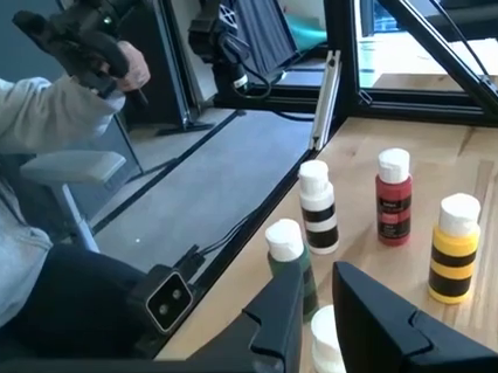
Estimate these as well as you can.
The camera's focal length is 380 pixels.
Does the width of the white-capped bottle at (x=317, y=188) exceed 1.9 centimetres? True or false? true
